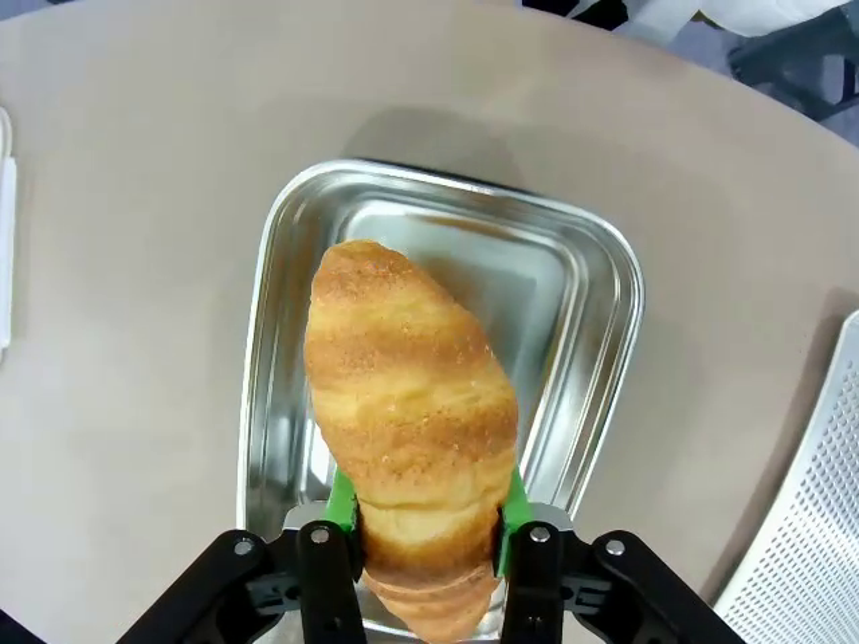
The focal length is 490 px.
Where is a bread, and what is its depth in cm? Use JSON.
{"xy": [416, 412], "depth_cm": 10.7}
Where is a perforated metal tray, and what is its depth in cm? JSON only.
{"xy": [792, 591], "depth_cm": 23.4}
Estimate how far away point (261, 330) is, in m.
0.17
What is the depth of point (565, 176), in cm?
19.0
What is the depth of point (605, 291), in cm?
19.3
